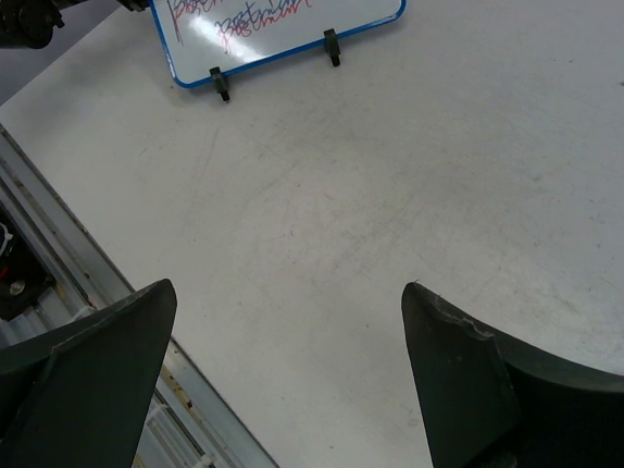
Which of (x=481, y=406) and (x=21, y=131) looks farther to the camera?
(x=21, y=131)

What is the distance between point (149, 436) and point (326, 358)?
6.91 inches

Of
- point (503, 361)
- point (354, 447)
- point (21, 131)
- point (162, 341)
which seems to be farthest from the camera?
point (21, 131)

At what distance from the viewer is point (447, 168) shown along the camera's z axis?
0.425 m

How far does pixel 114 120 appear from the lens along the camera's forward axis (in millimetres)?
586

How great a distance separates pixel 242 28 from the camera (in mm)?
522

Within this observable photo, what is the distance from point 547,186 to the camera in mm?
391

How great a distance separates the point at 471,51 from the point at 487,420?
0.490 meters

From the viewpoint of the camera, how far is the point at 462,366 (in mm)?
96

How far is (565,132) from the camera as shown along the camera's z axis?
1.348ft

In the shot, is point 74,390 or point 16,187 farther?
point 16,187

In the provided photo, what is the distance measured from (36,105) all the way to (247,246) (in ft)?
1.534

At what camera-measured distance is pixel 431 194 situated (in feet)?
1.367

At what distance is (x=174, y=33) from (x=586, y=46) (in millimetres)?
469

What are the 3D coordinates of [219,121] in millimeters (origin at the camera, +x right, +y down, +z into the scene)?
(-116, -141, 534)

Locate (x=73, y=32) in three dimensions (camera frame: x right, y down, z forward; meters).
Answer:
(-0.405, -0.343, 0.717)

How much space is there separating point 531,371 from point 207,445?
1.160ft

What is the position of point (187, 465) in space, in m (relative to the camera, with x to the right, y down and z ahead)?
(-0.107, 0.199, 0.357)

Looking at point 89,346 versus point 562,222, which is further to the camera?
point 562,222

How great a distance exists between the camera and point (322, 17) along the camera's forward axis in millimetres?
511

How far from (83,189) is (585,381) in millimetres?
586

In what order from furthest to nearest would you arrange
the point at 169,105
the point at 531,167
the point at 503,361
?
1. the point at 169,105
2. the point at 531,167
3. the point at 503,361

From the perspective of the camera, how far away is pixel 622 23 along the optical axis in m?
0.451
